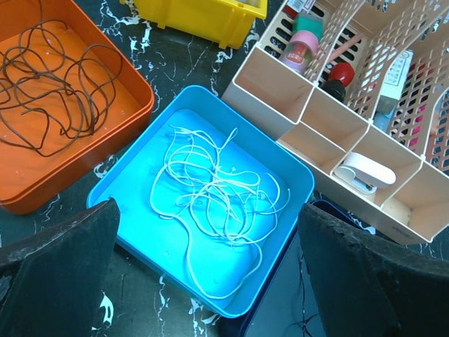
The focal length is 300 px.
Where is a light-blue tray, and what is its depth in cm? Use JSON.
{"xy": [153, 236], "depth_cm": 32.9}
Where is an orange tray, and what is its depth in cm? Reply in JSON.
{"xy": [16, 178], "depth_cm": 30.8}
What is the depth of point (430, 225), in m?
0.40
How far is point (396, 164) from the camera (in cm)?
38.1
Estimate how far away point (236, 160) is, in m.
0.39
